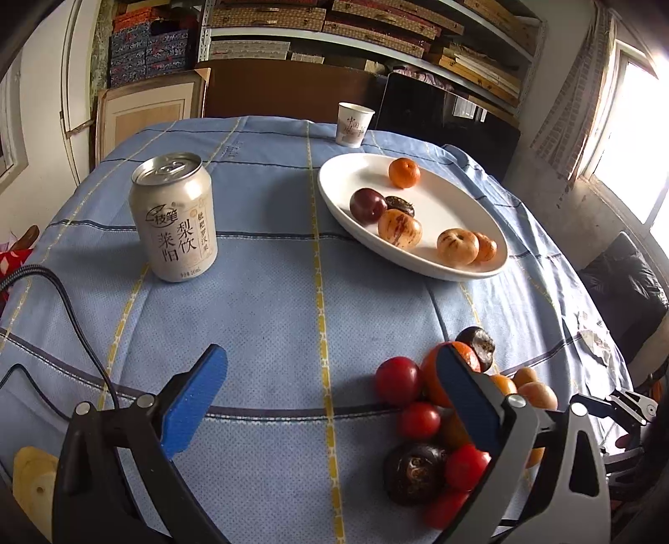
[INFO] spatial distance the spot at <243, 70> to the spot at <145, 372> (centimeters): 130.5
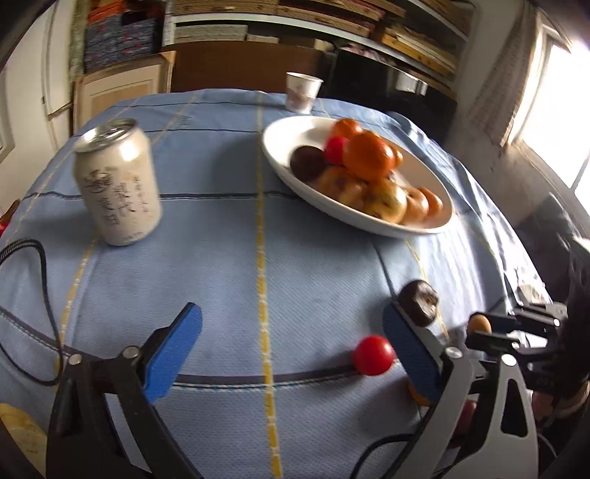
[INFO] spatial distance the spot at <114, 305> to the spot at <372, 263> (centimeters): 21.3
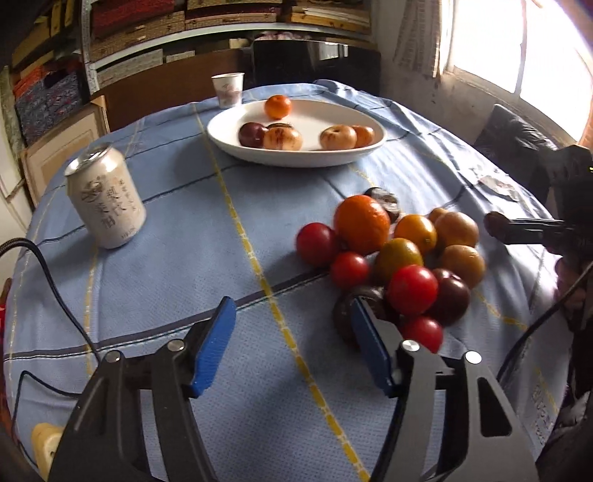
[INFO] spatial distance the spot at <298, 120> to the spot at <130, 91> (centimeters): 112.6
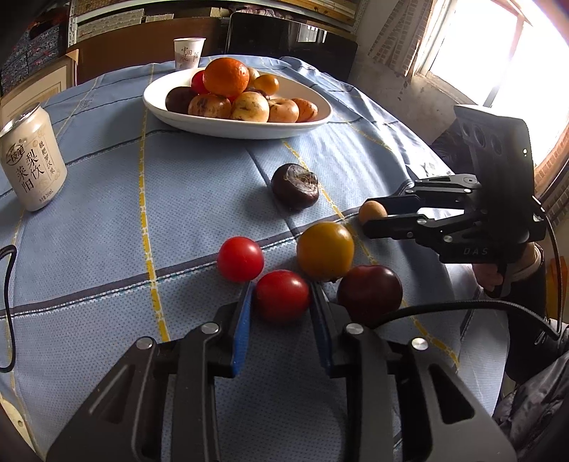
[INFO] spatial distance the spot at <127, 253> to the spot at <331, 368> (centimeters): 13.7
